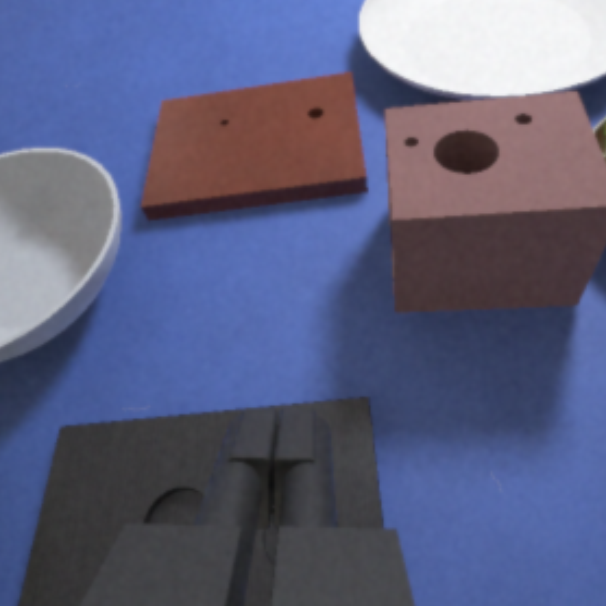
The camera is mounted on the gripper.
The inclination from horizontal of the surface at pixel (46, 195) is 49 deg.
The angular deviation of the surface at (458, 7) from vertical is 89 deg.
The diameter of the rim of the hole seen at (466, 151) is 31 millimeters.
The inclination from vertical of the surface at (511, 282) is 0 deg.
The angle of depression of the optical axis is 56 deg.
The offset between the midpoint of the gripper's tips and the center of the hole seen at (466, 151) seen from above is 166 millimeters.
